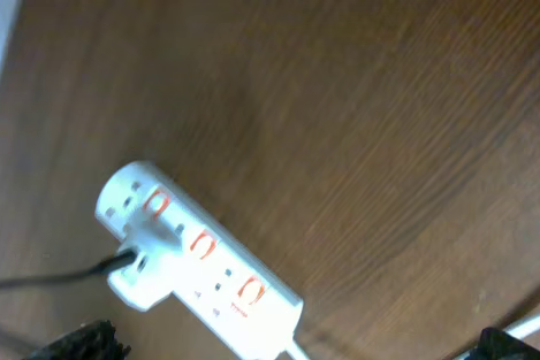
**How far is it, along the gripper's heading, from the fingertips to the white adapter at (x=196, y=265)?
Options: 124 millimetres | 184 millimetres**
184 millimetres

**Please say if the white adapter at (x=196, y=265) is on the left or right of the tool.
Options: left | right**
left

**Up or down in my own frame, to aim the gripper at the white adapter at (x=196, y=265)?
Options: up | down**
down

